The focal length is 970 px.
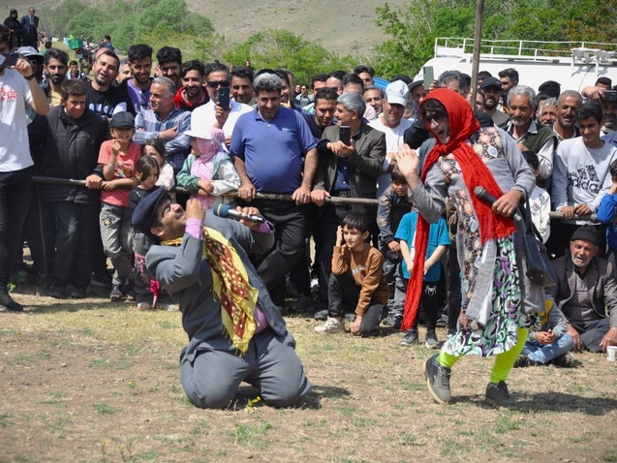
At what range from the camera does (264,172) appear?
949 cm

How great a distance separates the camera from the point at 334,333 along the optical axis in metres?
9.19

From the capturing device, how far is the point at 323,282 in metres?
9.75

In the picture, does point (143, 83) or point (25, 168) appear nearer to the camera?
point (25, 168)

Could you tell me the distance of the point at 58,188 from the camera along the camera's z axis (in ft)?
33.3

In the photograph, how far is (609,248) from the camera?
9.13m

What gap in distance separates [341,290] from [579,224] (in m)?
2.35

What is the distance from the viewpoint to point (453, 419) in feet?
21.2

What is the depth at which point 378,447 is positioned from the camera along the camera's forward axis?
19.0 feet

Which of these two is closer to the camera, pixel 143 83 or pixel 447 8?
pixel 143 83

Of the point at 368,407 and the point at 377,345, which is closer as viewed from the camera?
the point at 368,407

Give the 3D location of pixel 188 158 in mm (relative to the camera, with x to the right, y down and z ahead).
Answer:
(-1212, -738, 9775)

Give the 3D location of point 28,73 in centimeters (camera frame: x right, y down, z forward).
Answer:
(-260, -147, 899)

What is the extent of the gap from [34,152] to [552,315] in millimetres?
5569

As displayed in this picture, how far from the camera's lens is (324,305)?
9.79 metres

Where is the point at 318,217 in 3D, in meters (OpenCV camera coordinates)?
(0.10, -0.14, 9.77)

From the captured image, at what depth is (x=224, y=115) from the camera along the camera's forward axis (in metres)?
9.92

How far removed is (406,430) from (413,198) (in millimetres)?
1548

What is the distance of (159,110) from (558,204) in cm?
417

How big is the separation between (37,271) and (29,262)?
820mm

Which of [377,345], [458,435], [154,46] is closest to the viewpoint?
[458,435]

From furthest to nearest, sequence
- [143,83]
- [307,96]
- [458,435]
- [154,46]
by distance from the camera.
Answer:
[154,46]
[307,96]
[143,83]
[458,435]

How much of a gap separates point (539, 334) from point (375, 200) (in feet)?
7.22
